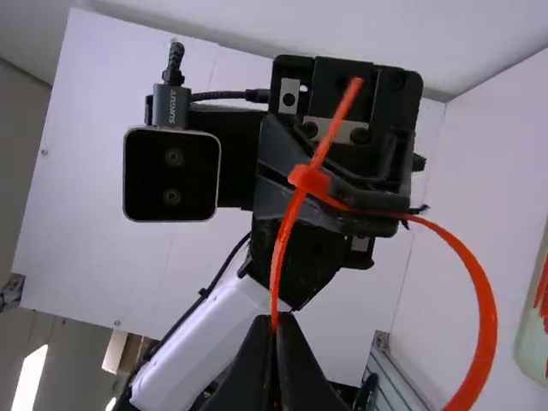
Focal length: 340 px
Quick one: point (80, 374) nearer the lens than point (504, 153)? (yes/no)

No.

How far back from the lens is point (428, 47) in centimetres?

68.0 cm.

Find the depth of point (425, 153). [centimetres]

85.9 cm.

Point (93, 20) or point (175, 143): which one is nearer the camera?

Point (175, 143).

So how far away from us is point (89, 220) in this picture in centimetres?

83.4 cm.

